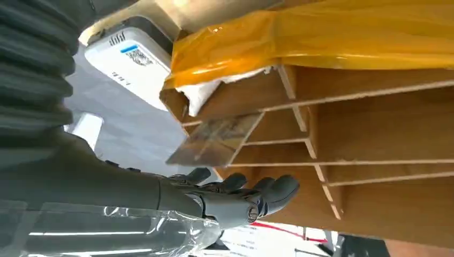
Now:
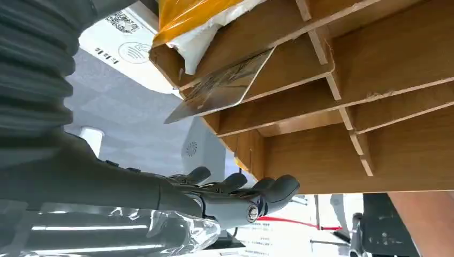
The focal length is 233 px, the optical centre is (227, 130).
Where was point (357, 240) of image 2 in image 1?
[339, 255]
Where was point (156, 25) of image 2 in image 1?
[168, 63]
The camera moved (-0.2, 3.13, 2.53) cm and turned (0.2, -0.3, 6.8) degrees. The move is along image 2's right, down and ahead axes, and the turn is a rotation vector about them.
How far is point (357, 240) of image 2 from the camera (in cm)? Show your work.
In image 1: (339, 255)
Lens distortion: small
Without the rotation = (339, 255) rotated by (-0.2, 0.3, -6.8) degrees = (355, 242)
Disparity in x = 355 − 357 = -2 px, too small to triangulate
Depth by eye ≈ 170.9 cm
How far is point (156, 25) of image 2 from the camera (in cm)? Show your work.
In image 1: (168, 63)
Lens distortion: small
Without the rotation = (168, 63) rotated by (-0.2, 0.3, -6.8) degrees = (162, 71)
Disparity in y = 71 − 25 = 46 px
Pixels from centre = 71 − 130 = -59 px
Depth = (focal length × move down − pixels from centre × move ahead) / disparity = (233 × 3.13 − (-59) × 2.53) / 46 = (729.29 − (-149.27)) / 46 = 878.56 / 46 = 19.1 cm
